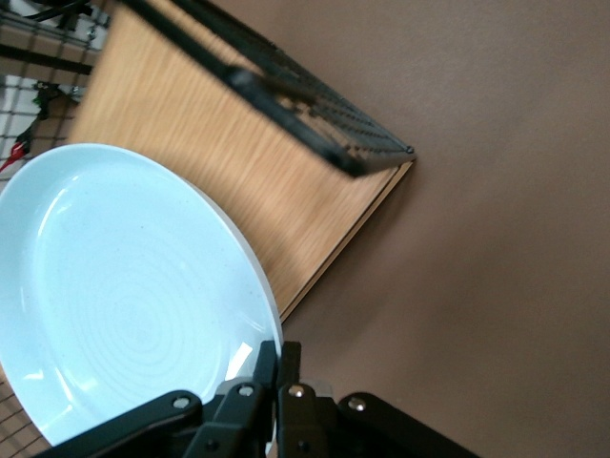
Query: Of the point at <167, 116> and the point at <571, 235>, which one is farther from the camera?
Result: The point at <571, 235>.
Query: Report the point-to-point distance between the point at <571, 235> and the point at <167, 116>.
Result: 293 millimeters.
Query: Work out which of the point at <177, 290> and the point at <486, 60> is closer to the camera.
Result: The point at <177, 290>.
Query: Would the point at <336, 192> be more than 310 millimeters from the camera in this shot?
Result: No.
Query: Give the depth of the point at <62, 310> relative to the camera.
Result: 216 millimeters.
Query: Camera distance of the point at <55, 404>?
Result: 215 millimeters.
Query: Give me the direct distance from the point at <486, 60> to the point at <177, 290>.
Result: 268 millimeters.
